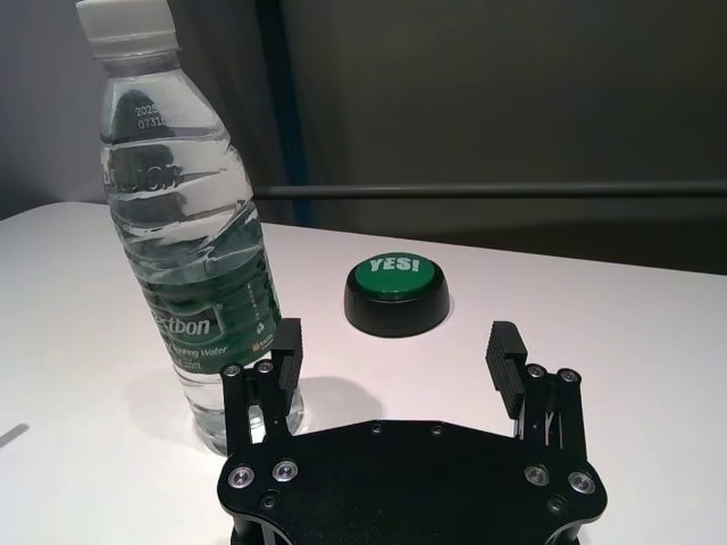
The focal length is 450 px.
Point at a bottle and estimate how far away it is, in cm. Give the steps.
Location: (177, 187)
Edges: (120, 239), (252, 190)
Size in the image = sqrt((252 - 120)^2 + (239 - 190)^2) = 141 px
Physical size ≈ 6.0 cm
Depth = focal length * physical size / size in the image = 450 * 6.0 / 141 = 19.1 cm
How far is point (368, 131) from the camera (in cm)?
89.8
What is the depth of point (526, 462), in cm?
10.5
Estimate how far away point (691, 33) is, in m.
0.660
